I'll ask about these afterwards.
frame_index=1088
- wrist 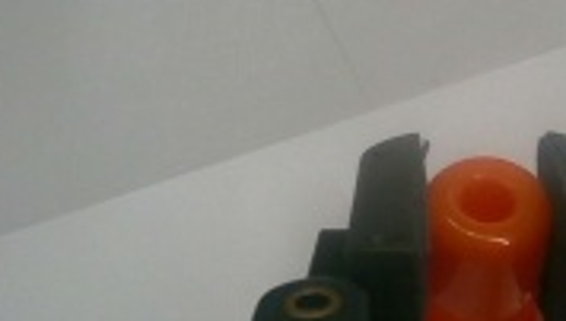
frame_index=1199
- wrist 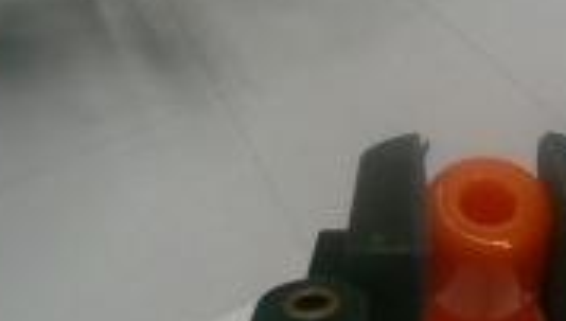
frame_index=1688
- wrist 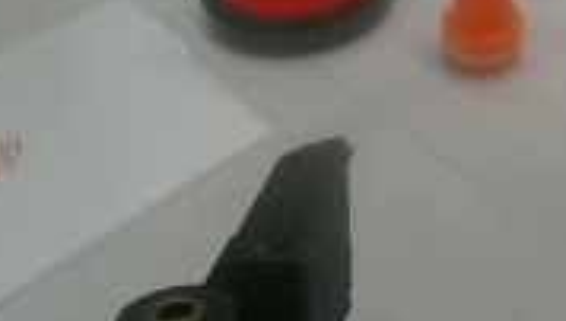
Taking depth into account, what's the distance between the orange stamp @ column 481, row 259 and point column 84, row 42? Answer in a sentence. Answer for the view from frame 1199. It comes to 29 cm.
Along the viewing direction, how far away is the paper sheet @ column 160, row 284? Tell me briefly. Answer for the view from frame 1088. Close to 13 cm.
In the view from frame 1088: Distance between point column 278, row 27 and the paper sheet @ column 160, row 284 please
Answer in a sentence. I get 7 cm.
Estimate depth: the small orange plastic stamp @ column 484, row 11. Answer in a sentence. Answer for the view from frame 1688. It's about 20 cm away.
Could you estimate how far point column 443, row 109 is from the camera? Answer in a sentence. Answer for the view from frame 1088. It's roughly 15 cm from the lens.
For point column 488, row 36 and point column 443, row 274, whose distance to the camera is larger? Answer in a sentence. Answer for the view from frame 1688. Point column 488, row 36 is more distant.
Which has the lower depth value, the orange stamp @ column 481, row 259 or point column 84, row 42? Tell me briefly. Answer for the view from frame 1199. The orange stamp @ column 481, row 259.
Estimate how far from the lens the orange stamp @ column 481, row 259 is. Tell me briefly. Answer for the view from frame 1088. Roughly 8 cm from the viewpoint.
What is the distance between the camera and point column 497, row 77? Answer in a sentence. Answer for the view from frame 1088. It's about 15 cm away.
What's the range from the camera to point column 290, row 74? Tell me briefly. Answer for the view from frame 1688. 23 cm.
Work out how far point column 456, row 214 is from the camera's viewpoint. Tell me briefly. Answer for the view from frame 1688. About 18 cm.
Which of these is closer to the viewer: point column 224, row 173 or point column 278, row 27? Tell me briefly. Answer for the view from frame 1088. Should be point column 224, row 173.
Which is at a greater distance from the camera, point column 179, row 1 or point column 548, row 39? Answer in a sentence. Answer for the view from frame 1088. I'd go with point column 179, row 1.
